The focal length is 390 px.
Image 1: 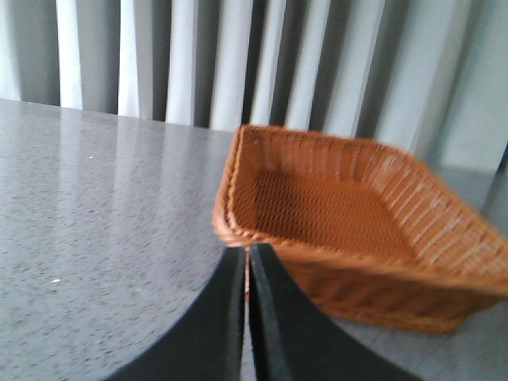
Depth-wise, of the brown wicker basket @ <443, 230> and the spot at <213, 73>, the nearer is the brown wicker basket @ <443, 230>.
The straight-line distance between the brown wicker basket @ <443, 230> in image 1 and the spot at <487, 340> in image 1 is 4.1 inches.
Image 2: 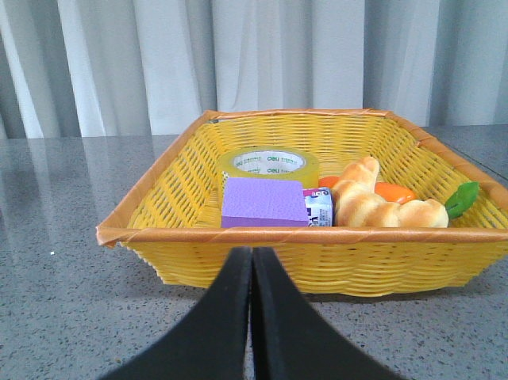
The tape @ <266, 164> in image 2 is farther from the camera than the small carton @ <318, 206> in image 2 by 5.3 inches.
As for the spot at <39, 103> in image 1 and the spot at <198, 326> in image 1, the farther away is the spot at <39, 103> in image 1.
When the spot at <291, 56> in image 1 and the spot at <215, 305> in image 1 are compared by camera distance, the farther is the spot at <291, 56> in image 1.
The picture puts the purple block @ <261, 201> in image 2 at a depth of 11.0 inches.
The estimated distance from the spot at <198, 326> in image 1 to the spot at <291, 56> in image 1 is 28.6 inches.
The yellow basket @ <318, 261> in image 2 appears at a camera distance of 9.9 inches.
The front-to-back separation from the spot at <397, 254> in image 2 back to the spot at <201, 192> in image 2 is 6.9 inches.
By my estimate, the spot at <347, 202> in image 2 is 12.5 inches from the camera.
